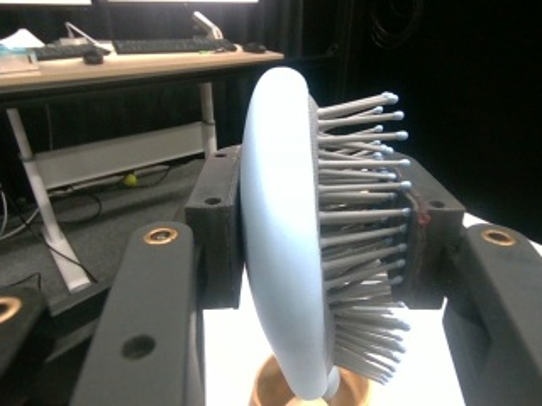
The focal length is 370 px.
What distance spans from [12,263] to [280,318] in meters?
1.732

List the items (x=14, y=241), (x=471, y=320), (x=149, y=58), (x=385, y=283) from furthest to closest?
(x=14, y=241) > (x=149, y=58) > (x=385, y=283) > (x=471, y=320)

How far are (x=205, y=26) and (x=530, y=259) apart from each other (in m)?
1.783

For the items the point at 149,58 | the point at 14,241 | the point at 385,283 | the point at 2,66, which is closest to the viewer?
the point at 385,283

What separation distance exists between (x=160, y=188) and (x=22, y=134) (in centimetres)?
77.0

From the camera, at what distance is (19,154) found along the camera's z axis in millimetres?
1358

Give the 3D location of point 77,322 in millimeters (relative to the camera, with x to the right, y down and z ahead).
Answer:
(-37, 23, 72)

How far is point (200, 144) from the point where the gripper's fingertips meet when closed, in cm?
179.1

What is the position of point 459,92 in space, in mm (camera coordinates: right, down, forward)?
(624, -366, 1177)

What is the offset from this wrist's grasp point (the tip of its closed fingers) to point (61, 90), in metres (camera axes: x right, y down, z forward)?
(-0.507, -0.264, 0.791)

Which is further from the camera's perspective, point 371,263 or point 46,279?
point 46,279

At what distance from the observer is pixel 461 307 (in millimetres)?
75

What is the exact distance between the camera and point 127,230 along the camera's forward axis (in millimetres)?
1691

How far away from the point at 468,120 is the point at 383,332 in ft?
4.186

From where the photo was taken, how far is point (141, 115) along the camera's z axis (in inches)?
69.10

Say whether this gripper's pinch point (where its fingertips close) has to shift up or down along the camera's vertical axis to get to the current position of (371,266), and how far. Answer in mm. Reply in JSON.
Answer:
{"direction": "down", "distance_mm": 21}

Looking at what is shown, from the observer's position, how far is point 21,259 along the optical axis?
4.908ft

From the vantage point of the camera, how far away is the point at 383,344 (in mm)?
104

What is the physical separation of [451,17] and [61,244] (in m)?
1.684

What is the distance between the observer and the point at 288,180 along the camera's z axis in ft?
0.262

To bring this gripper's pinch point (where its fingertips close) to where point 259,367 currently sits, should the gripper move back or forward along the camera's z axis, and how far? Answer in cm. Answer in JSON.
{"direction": "forward", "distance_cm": 12.7}

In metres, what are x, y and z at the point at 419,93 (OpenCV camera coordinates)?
(0.538, -0.396, 1.302)

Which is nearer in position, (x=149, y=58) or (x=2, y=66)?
(x=2, y=66)

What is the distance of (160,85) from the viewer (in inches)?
40.90

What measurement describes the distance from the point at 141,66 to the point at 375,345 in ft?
3.779

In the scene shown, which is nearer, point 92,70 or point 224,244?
point 224,244

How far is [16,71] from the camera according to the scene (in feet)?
3.229
